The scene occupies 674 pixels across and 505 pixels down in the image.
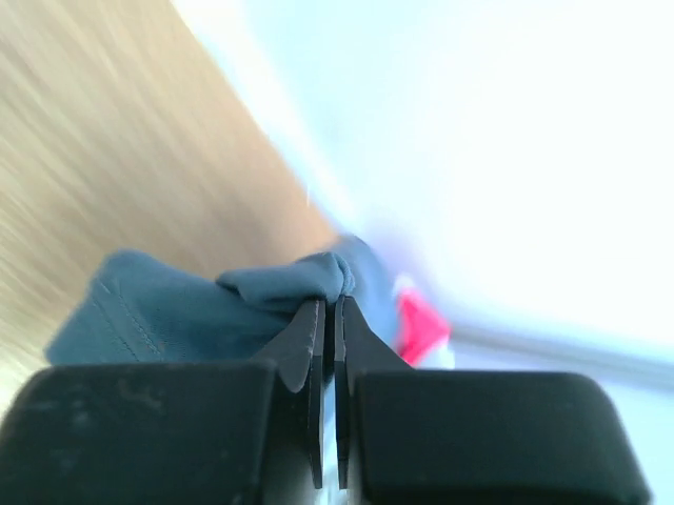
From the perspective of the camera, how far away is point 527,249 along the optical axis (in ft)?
1.686

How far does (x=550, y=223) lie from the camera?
462mm

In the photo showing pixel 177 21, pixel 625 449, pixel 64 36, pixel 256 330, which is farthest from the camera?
pixel 177 21

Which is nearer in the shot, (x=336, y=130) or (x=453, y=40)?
(x=453, y=40)

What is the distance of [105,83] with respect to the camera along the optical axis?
350 mm

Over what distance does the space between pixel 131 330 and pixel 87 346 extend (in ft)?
0.058

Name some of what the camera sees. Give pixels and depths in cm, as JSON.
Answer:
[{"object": "slate-blue t-shirt", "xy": [159, 309], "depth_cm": 13.7}]

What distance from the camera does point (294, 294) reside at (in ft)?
0.436

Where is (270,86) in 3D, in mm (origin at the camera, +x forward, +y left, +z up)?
(482, 80, 194)

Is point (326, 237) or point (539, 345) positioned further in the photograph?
point (539, 345)

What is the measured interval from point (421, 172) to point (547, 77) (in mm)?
177

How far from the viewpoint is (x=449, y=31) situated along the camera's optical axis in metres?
0.345

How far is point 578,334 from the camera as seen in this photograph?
0.603 meters

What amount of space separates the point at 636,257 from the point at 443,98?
27.3 centimetres

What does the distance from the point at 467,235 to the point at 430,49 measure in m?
0.256

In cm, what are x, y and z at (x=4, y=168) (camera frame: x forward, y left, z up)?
(30.3, 24.8, 6.2)

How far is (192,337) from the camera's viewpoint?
0.452ft

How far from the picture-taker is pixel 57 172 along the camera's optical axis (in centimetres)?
32.9
